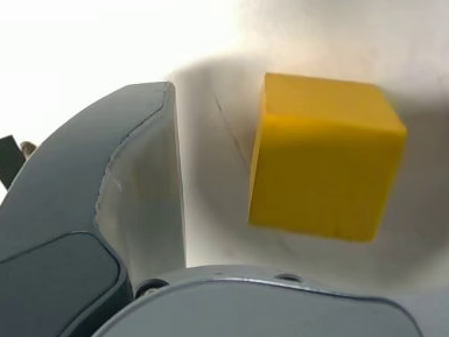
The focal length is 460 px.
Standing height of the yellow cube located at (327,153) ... 4.0 cm
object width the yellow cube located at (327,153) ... 4.1 cm
